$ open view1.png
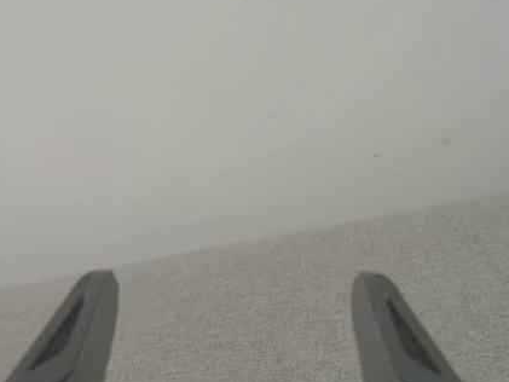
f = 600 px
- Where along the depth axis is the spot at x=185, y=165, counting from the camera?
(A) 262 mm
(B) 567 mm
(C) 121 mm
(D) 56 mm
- B
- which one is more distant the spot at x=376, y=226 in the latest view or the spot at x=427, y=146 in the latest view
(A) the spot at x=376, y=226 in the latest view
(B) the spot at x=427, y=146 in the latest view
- B
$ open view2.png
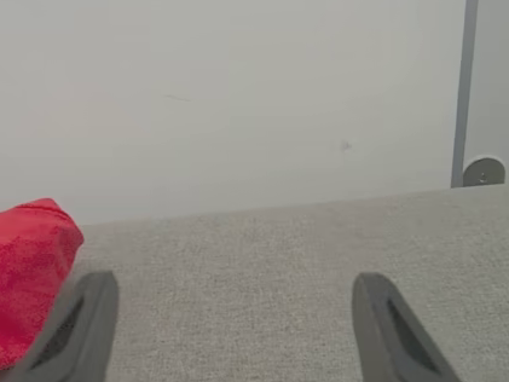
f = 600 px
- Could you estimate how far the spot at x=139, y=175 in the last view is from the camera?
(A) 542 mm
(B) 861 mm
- A
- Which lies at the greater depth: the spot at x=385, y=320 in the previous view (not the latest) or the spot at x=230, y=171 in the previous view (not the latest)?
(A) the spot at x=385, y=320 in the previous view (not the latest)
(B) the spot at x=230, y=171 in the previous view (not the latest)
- B
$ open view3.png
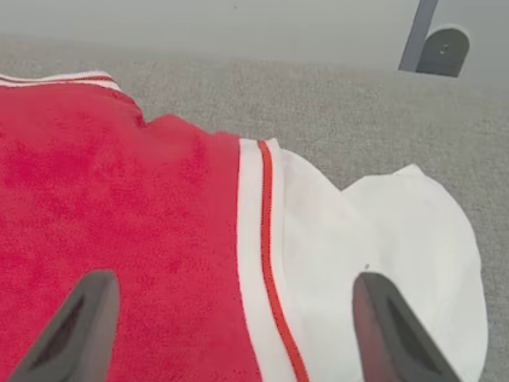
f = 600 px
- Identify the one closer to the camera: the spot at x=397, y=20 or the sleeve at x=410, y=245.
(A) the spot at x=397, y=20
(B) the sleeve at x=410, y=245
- B
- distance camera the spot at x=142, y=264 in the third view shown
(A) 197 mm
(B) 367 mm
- A
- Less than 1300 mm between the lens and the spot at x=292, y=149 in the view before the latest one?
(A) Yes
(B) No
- A
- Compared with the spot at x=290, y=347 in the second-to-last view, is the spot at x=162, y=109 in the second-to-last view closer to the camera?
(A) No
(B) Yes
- A
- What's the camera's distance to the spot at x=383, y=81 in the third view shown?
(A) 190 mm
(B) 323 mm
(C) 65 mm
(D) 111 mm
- B
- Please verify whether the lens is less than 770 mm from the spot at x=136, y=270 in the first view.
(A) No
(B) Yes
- B
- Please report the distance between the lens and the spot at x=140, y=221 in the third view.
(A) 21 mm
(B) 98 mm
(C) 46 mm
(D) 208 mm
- D
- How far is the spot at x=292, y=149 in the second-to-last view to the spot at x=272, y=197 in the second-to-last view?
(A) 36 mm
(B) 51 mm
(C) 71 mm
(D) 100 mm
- B
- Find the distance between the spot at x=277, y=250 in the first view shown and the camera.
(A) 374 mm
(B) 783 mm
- A
